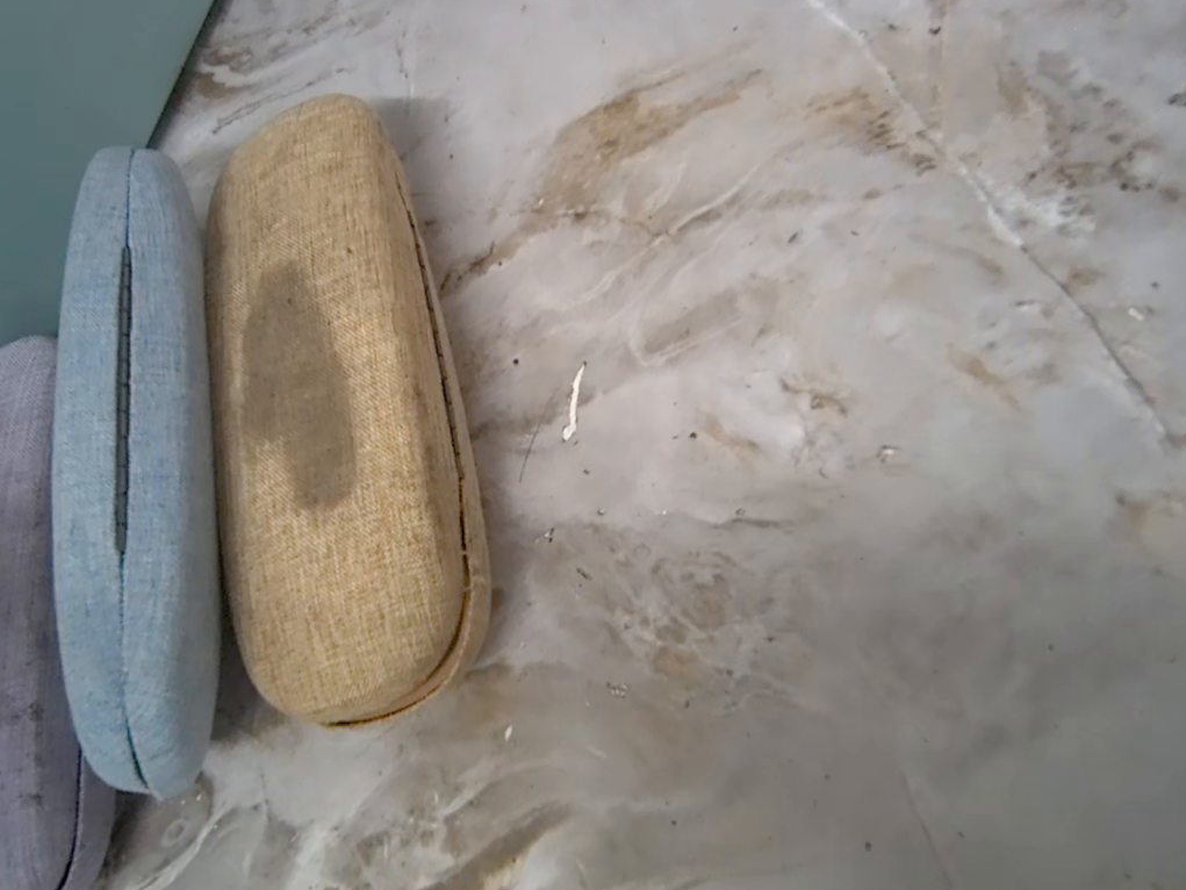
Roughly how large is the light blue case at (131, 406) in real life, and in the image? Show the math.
Actual size ≈ 14.9 cm
Opposite edges: (124, 149), (142, 790)
Size in pixels = √((142 − 124)² + (790 − 149)²) = 641 px
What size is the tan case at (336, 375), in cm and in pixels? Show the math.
Actual size ≈ 15.4 cm
Opposite edges: (310, 101), (370, 719)
Size in pixels = √((370 − 310)² + (719 − 101)²) = 621 px
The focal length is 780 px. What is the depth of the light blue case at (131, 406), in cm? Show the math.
Distance from the camera = focal length × actual size / size in pixels = 780 × 14.9 / 641 = 18.1 cm
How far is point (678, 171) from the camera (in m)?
0.204
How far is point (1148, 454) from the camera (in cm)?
15.1
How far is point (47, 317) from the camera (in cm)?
26.0
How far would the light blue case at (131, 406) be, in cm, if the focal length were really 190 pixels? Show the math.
Distance from the camera = focal length × actual size / size in pixels = 190 × 14.9 / 641 = 4.4 cm
